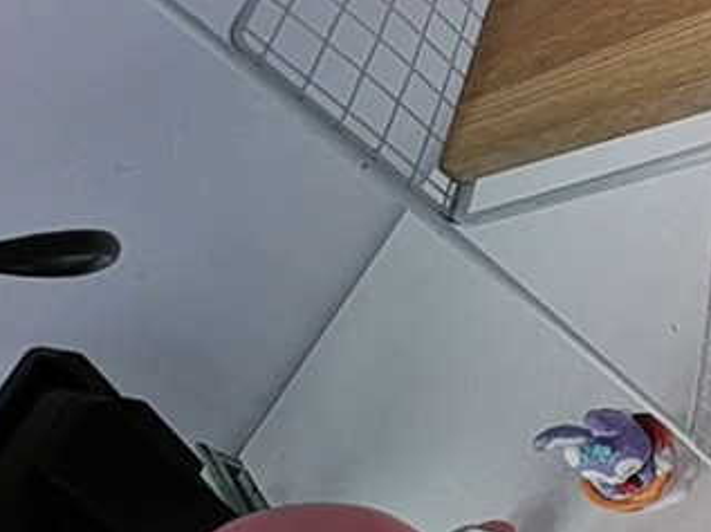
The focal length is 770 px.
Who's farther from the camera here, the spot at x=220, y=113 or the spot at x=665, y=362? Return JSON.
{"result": "spot at x=220, y=113"}
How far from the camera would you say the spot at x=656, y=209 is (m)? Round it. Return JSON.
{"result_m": 0.47}
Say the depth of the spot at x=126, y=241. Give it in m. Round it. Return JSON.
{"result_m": 0.60}
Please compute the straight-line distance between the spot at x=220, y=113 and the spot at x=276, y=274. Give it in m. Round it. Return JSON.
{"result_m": 0.15}
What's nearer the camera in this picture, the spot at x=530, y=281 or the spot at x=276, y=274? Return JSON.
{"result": "spot at x=530, y=281"}
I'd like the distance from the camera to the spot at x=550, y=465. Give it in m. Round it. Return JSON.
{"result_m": 0.43}
